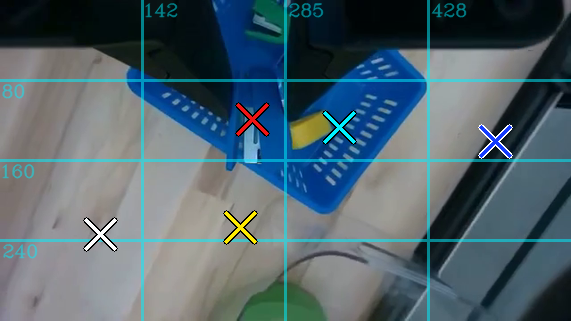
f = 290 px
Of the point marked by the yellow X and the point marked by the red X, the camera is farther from the point marked by the yellow X.
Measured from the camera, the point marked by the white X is 23.5 centimeters away.
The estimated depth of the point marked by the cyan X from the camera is 23.5 centimeters.
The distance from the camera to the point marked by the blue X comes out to 26.6 centimeters.
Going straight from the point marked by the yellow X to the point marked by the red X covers 17.0 centimeters.
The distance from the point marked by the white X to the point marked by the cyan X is 21.5 centimeters.
